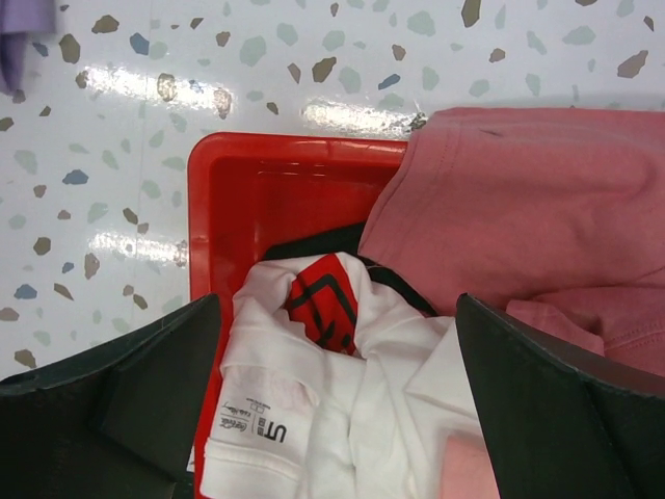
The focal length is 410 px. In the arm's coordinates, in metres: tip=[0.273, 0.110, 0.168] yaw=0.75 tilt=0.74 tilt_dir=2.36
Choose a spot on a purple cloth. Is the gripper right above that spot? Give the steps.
Purple cloth: pixel (33, 16)
Where the gripper would land: (345, 254)
Offset right in the image ≈ -0.212 m
Offset up in the image ≈ 0.162 m
Image right, in the arm's axes = (cos(yaw), sin(yaw)) = (cos(0.75), sin(0.75)) = (0.732, 0.682)
Image up, in the arm's axes = (-sin(yaw), cos(yaw)) = (-0.682, 0.732)
Move = offset right * image right + offset up * image up = -0.212 * (0.732, 0.682) + 0.162 * (-0.682, 0.732) = (-0.266, -0.026) m
New position = tip + move = (0.273, 0.110) + (-0.266, -0.026) = (0.007, 0.084) m
Distance to move = sqrt((-0.266)^2 + (-0.026)^2) = 0.267 m
Lined up (within 0.02 m)? 0.267 >= 0.02, so no
